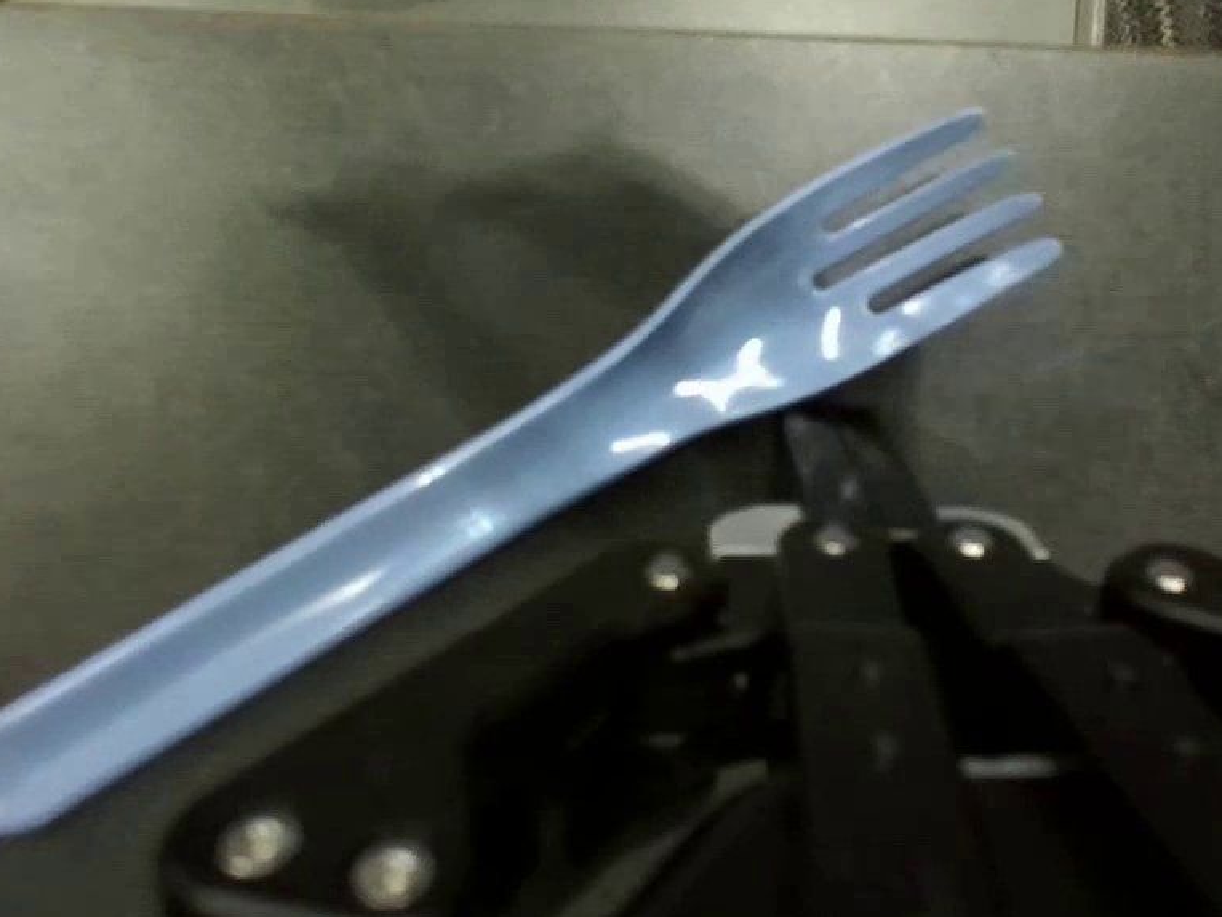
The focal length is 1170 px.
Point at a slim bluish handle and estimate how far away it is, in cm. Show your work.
Position in the image: (151, 690)
Edge pixels: (282, 550), (338, 643)
Span in the image = √((338 − 282)² + (643 − 550)²) = 109 px
Physical span ≈ 1.6 cm
Depth = focal length × physical span ÷ span in the image = 1170 × 1.6 ÷ 109 = 17.2 cm
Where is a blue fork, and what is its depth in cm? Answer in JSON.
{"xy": [762, 333], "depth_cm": 16.7}
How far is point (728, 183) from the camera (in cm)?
17.0
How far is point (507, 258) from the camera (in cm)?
17.1
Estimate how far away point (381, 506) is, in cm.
16.6
